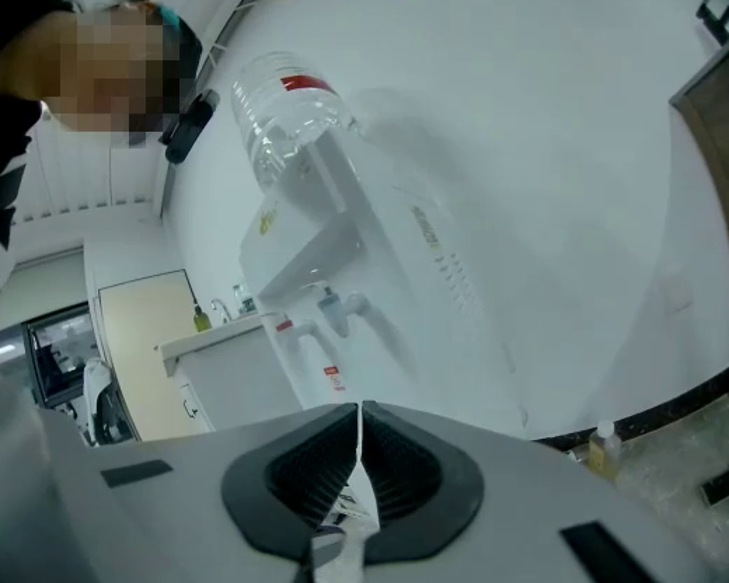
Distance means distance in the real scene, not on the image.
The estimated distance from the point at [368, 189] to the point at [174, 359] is 31.1 in.
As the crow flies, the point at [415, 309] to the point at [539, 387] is 19.6 in.
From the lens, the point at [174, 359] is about 21.2 in away.
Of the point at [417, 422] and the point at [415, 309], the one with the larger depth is the point at [415, 309].
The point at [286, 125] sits 12.1 in from the camera.
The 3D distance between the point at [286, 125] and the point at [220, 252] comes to 45.9 in.
